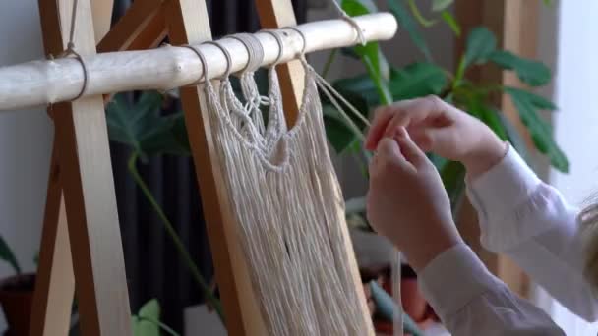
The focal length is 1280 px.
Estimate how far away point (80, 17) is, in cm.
108.6
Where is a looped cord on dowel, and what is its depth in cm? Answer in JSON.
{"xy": [201, 61], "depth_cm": 113.3}
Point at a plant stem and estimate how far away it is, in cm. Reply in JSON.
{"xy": [175, 237], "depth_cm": 164.7}
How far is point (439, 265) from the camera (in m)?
1.147
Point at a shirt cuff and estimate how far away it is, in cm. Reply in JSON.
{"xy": [504, 200], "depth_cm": 132.4}
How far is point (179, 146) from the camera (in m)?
1.588
